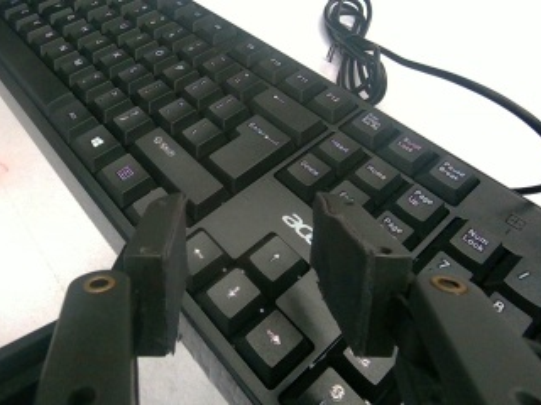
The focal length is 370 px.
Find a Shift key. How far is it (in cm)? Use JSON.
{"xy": [181, 174], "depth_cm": 15.0}
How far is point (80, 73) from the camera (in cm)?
19.3
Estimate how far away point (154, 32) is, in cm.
21.2
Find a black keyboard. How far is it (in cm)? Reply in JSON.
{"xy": [171, 107], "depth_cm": 17.3}
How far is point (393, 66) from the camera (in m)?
0.225
